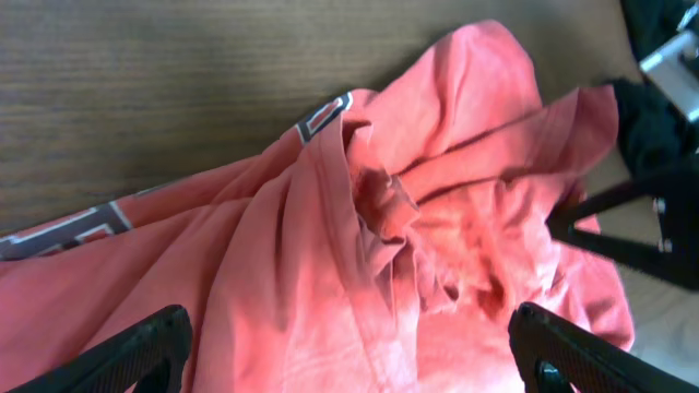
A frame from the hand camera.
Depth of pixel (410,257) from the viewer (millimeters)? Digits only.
185
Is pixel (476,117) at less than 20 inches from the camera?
Yep.
